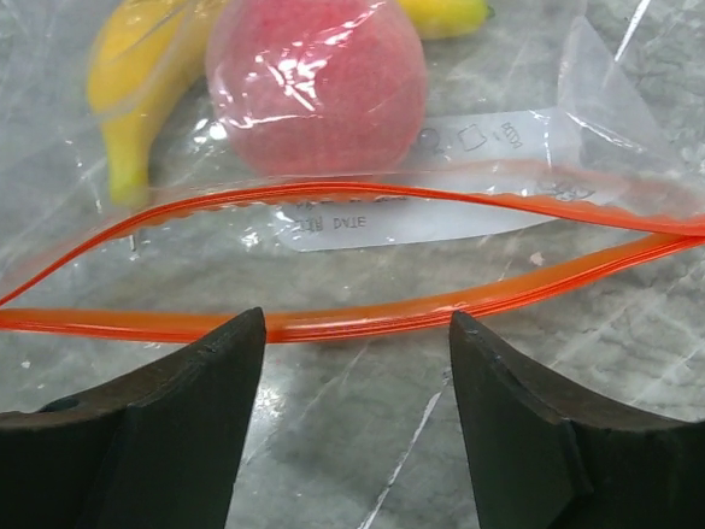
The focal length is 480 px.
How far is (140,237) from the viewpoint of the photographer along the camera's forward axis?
19.8 cm

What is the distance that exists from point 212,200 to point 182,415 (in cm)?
11.9

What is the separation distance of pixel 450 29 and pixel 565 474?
0.553 feet

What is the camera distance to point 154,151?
0.202 meters

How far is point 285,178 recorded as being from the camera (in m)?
0.168

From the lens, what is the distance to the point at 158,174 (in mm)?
201

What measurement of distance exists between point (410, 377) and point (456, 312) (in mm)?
45

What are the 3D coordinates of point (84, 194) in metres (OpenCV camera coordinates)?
(-0.112, -0.029, 0.202)

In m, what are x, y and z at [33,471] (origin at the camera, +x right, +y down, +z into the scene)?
(-0.035, 0.023, 0.053)

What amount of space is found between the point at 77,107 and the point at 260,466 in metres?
0.170

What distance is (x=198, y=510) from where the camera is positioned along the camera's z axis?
3.85 inches

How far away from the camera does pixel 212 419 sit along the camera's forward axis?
0.347 ft

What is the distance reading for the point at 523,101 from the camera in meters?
0.191

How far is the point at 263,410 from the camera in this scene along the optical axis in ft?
0.606

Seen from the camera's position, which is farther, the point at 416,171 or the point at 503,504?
the point at 416,171

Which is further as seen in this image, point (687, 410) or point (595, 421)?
point (687, 410)

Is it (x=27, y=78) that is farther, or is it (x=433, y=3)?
(x=27, y=78)

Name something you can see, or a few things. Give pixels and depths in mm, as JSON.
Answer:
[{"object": "zip-top bag", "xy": [339, 198], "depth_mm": 188}]
